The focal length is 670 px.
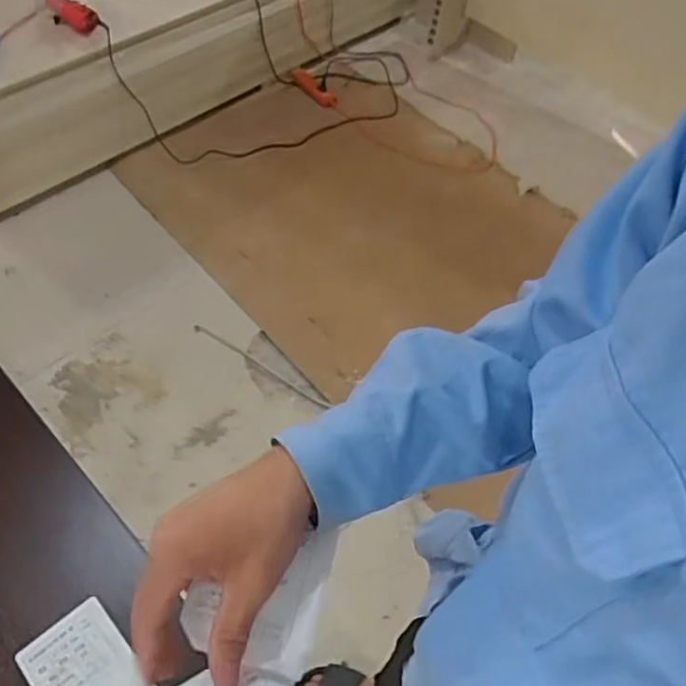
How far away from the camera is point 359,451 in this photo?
0.405 meters

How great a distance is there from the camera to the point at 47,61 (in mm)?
2228

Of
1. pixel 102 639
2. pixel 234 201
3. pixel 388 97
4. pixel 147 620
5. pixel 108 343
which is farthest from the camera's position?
pixel 388 97

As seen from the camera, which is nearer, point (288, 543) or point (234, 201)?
point (288, 543)

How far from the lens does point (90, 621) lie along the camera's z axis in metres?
0.549

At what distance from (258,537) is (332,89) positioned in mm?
2455

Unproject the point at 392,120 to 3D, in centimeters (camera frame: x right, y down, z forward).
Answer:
(17.7, -82.1, 247.8)

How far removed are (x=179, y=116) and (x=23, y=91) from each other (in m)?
0.583

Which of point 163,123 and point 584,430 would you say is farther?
point 163,123

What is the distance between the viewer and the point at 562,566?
13.18 inches

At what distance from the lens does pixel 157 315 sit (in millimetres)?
1830

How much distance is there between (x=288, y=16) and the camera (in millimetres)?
2432

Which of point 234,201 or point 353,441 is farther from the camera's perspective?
point 234,201

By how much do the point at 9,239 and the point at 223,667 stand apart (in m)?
1.986

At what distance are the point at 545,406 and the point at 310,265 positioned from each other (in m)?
1.670

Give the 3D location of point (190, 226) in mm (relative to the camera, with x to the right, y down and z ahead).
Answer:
(-474, -359, 2024)

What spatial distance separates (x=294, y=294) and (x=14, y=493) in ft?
4.435

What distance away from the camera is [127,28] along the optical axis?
2.240 m

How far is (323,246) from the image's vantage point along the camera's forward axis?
202.8cm

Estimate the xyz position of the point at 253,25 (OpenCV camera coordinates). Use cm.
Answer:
(-31.8, -111.5, 231.6)

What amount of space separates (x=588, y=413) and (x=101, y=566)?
44.9 cm

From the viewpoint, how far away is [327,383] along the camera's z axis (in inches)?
69.01

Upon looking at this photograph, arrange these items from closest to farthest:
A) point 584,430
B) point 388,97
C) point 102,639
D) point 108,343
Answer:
point 584,430 < point 102,639 < point 108,343 < point 388,97
